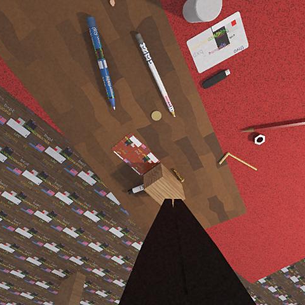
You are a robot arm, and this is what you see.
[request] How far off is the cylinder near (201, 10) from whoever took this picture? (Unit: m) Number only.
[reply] 0.244
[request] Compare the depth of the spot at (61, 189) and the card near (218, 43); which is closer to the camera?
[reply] card near (218, 43)
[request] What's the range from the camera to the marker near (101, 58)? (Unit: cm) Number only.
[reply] 33.5
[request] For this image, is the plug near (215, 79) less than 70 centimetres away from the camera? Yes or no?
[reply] Yes
